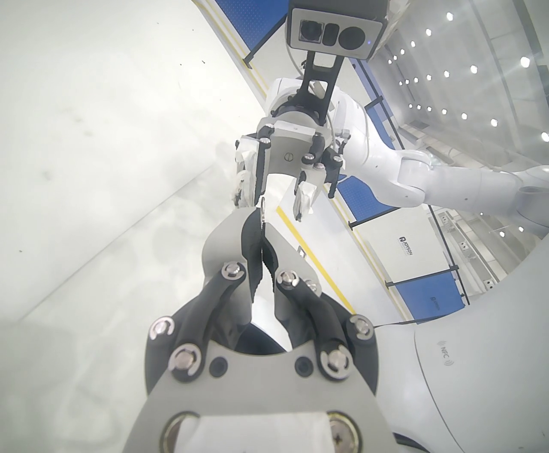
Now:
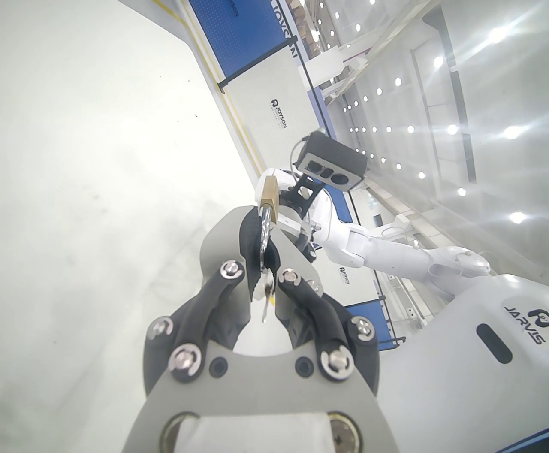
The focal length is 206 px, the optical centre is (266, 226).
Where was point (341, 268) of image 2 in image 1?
[401, 238]
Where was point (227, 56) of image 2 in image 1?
[250, 31]
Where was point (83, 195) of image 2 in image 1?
[64, 117]
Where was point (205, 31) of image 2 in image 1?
[223, 10]
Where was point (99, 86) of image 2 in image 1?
[86, 27]
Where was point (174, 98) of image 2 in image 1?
[175, 43]
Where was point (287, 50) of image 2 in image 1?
hidden
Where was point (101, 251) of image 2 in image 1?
[83, 170]
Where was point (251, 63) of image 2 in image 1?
[275, 29]
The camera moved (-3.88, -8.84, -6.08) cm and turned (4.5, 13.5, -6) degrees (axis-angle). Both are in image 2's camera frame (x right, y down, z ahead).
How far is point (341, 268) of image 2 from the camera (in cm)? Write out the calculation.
In image 1: (401, 238)
Lens distortion: small
Corrected for the turn = (401, 238) rotated by (-4.5, -13.5, 6) degrees = (338, 262)
Parallax in y = 262 - 268 = -6 px, too small to triangulate
Depth ≈ 381.7 cm
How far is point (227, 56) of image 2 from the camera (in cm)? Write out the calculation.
In image 1: (250, 31)
Lens distortion: too large to triangulate
Depth ≈ 268.7 cm
